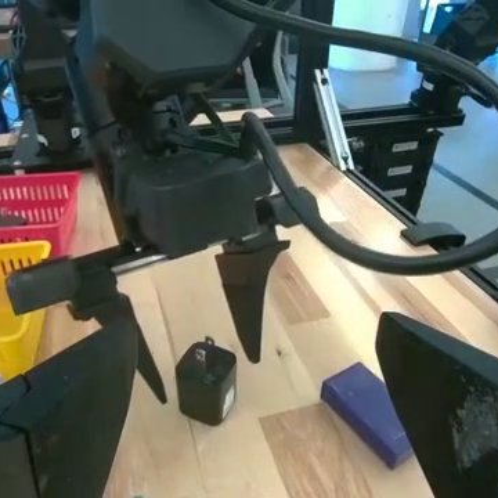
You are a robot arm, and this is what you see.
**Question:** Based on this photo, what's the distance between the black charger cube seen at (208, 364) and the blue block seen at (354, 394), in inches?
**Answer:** approx. 3.7in

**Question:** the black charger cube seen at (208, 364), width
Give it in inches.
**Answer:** approx. 1.5in

